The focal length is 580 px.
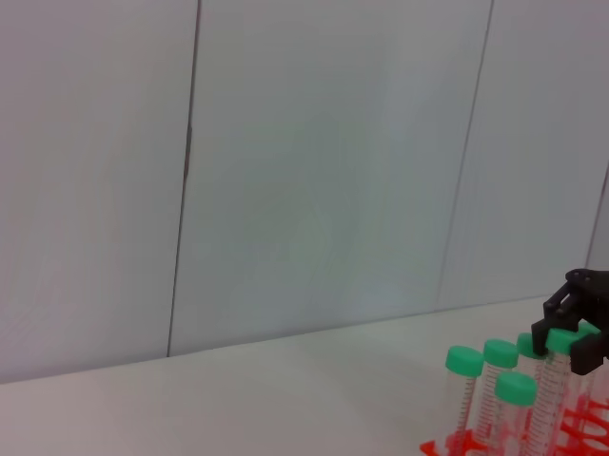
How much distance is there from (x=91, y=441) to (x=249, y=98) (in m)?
0.320

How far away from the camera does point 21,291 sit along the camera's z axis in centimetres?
47.3

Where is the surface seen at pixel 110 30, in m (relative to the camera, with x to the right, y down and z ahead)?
(-0.148, -0.158, 0.461)

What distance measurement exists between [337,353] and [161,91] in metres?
0.315

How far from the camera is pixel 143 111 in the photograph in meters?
0.492

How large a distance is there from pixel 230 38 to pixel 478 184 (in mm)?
407

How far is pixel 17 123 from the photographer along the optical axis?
44.1cm

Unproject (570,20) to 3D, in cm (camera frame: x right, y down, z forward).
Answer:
(37.0, -28.7, 79.5)

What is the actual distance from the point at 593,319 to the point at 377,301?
350mm

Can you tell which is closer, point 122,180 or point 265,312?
point 122,180

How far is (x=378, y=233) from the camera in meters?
0.689

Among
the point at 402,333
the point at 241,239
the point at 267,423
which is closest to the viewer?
the point at 267,423

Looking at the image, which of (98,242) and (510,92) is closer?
(98,242)

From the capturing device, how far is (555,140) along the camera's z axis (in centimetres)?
84.8

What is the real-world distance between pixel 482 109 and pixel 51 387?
1.904ft

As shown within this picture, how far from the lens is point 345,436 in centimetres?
45.2

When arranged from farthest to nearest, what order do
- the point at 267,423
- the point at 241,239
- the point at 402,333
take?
the point at 402,333 → the point at 241,239 → the point at 267,423

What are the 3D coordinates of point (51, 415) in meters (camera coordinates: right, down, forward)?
(-0.180, 0.136, 0.428)

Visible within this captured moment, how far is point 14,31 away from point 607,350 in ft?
1.506

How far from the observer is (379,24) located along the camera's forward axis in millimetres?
610

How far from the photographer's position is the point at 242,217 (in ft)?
1.884

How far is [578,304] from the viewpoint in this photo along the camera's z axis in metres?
0.386

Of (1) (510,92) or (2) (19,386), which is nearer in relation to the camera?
(2) (19,386)
